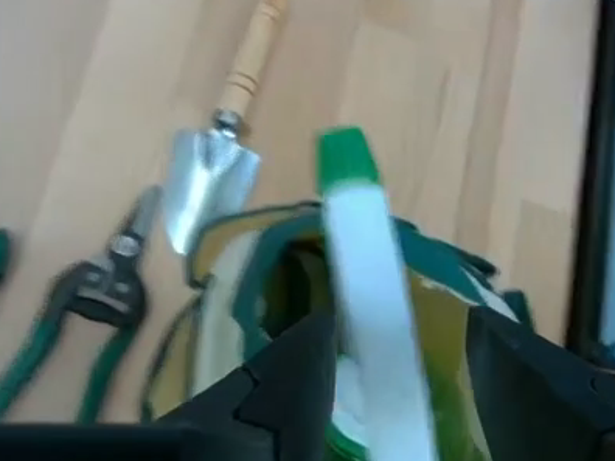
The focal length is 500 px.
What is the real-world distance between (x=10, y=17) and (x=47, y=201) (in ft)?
0.336

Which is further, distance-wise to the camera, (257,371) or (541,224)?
(541,224)

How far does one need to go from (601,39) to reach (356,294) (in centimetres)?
38.8

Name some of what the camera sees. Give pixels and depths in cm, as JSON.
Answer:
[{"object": "trowel", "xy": [208, 173], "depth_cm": 28.9}, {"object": "pruning shears", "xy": [86, 312], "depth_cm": 26.1}]

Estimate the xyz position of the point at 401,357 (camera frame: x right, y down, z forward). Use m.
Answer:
(0.021, 0.028, 0.108)

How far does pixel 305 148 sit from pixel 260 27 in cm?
7.5

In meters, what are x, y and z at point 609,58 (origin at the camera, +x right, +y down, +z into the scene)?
(0.238, -0.136, 0.376)

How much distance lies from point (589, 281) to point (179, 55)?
30.8 centimetres

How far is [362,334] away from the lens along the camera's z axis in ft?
0.358

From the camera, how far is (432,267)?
0.170 m

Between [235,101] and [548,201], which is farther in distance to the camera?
[548,201]

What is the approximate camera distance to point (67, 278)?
263mm

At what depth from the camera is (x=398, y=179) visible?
0.319m

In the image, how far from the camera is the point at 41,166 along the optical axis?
0.275 metres

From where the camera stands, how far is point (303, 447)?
72 millimetres

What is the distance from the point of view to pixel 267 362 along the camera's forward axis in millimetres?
76

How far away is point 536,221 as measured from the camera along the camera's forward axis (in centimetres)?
33.9

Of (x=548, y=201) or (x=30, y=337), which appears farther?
(x=548, y=201)
